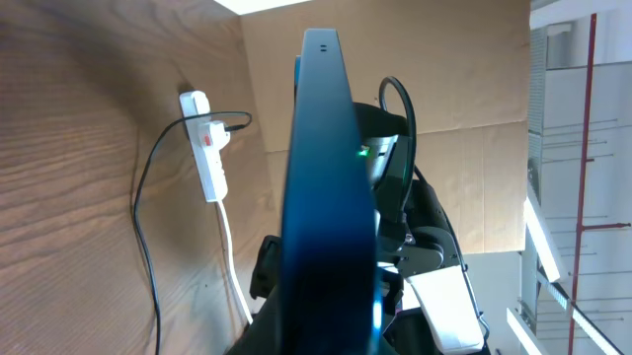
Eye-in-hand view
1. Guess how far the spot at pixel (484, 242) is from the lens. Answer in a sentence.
The camera is separated from the spot at pixel (484, 242) by 100.3 centimeters.
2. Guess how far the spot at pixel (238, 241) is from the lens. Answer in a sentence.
The camera is separated from the spot at pixel (238, 241) by 73.4 centimeters.
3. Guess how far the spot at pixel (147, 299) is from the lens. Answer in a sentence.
The camera is separated from the spot at pixel (147, 299) by 42.2 centimeters.
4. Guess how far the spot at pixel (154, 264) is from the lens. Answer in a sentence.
The camera is separated from the spot at pixel (154, 264) by 44.4 centimeters.
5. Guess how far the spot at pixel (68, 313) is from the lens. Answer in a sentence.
The camera is separated from the spot at pixel (68, 313) by 31.1 centimeters.
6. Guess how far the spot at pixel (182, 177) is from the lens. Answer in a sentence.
The camera is separated from the spot at pixel (182, 177) by 54.1 centimeters.
